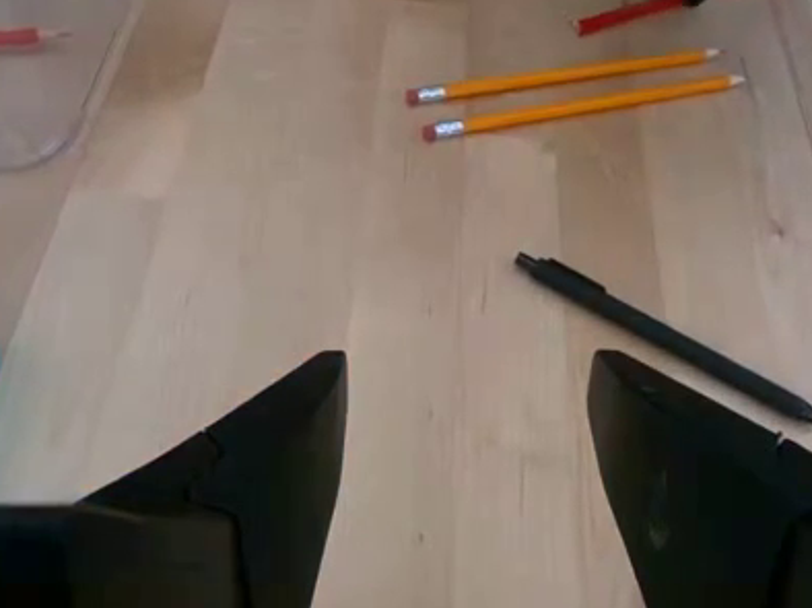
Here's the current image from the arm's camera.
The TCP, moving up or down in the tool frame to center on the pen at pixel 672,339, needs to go 3 inches down.
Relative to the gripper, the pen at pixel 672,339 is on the right.
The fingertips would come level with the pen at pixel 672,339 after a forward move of 7 inches.
